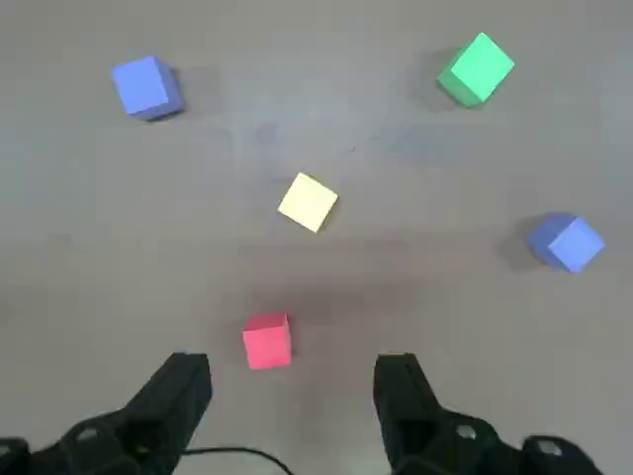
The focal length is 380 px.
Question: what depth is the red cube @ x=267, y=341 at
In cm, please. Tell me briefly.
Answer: Relative to the camera, the red cube @ x=267, y=341 sits at a depth of 55.7 centimetres.

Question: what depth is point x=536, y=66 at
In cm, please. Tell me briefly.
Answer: Relative to the camera, point x=536, y=66 sits at a depth of 55.0 centimetres.

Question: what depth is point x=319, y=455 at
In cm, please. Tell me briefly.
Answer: Relative to the camera, point x=319, y=455 sits at a depth of 66.3 centimetres.

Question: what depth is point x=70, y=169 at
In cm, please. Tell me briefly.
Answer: Relative to the camera, point x=70, y=169 sits at a depth of 57.1 centimetres.

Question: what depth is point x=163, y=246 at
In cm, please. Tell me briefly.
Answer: Relative to the camera, point x=163, y=246 sits at a depth of 59.4 centimetres.

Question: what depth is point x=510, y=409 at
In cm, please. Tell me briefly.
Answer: Relative to the camera, point x=510, y=409 sits at a depth of 65.0 centimetres.

